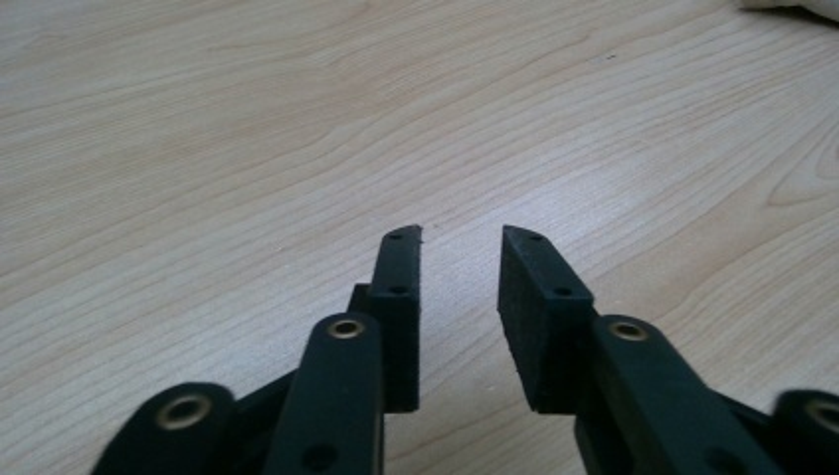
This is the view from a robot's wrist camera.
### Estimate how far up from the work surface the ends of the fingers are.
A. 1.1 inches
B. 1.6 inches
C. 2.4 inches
B.

